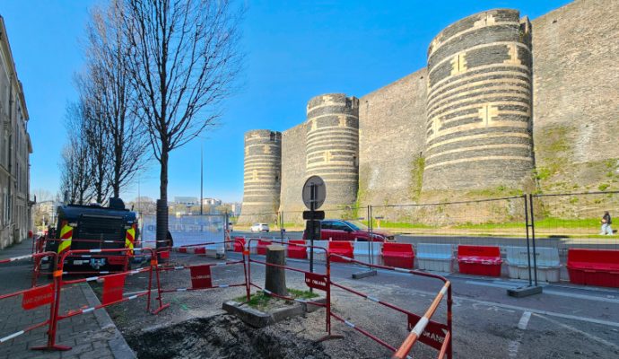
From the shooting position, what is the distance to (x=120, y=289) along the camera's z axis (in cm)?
514

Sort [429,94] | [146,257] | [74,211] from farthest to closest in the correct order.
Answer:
[429,94], [146,257], [74,211]

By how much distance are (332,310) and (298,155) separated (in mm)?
41963

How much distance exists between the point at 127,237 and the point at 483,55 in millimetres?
22031

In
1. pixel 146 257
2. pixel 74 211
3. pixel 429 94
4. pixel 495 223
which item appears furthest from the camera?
pixel 429 94

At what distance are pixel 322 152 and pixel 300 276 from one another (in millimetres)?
28589

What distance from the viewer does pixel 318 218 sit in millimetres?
7336

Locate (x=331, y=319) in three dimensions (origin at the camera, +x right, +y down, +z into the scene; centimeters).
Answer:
(34, 214, 510)

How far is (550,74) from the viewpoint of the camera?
69.2 ft

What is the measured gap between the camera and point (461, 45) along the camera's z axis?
875 inches

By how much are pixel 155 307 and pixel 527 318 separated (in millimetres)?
5979

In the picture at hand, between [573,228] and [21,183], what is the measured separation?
1639 inches

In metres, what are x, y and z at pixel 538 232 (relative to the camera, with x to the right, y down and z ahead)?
(11.22, 2.57, 16.30)

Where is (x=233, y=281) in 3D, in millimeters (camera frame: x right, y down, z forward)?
(-1817, 2441, 7984)

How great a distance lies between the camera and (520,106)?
68.7 ft

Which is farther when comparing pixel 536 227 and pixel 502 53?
pixel 502 53

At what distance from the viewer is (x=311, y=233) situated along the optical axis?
23.9 ft

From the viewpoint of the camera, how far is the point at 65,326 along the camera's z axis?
4.63 m

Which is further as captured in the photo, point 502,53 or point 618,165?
point 502,53

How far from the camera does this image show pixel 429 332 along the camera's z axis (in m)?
2.89

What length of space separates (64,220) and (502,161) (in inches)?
861

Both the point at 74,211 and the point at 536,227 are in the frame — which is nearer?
the point at 74,211

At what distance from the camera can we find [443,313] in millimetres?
5344
